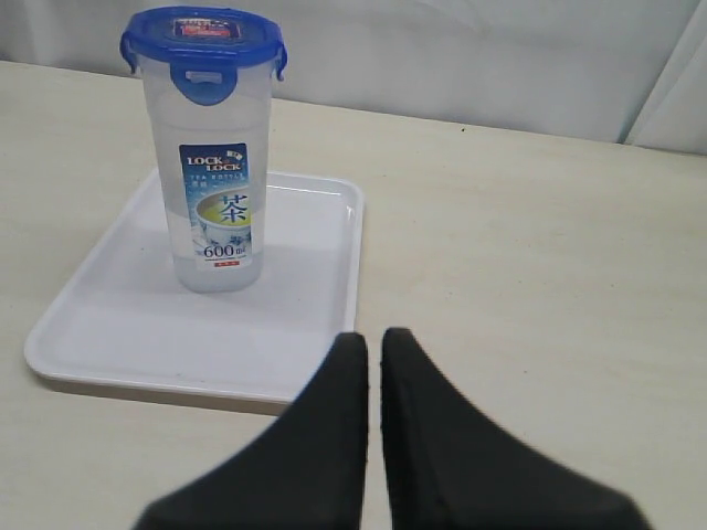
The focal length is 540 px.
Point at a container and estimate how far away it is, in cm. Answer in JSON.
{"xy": [207, 61], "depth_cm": 26.8}
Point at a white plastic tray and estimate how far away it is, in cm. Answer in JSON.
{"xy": [124, 326], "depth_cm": 35.8}
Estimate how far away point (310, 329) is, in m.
0.376
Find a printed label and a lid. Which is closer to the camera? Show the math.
Printed label: pixel (214, 170), depth: about 31.7 cm
Lid: pixel (222, 41), depth: about 27.8 cm
Depths: 27.8 < 31.7
Closer: lid
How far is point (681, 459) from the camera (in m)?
0.325
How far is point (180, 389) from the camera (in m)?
0.314
